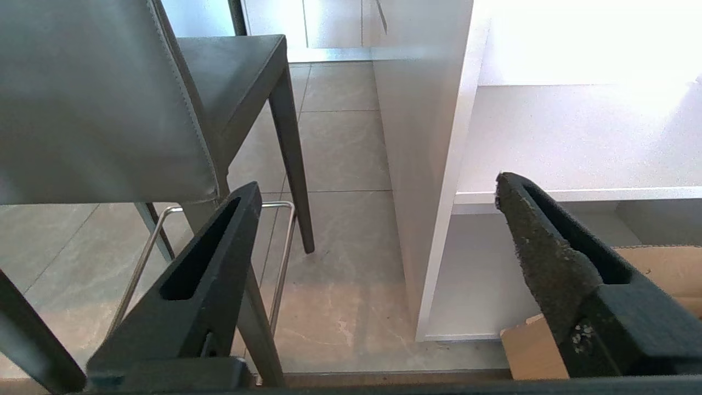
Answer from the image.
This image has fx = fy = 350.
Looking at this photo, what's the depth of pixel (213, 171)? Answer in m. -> 0.306m, roughly.
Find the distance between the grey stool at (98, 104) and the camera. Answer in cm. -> About 26.0cm from the camera.
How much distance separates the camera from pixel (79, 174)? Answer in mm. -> 302mm, roughly.
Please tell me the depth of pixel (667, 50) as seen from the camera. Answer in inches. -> It's about 23.5in away.
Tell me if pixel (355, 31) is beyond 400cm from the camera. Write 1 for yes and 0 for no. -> 0
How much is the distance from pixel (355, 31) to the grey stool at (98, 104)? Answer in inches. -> About 72.7in.
